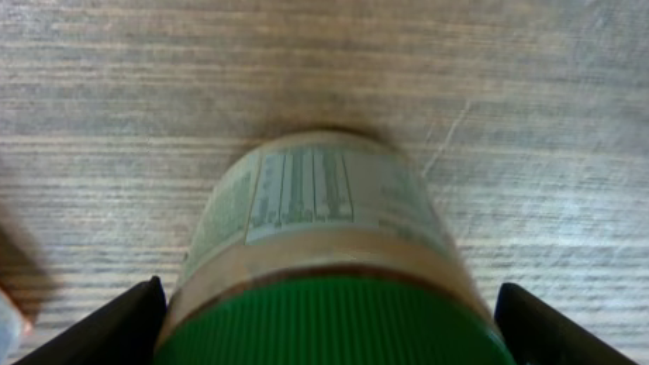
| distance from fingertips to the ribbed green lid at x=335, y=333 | 0.034 m |
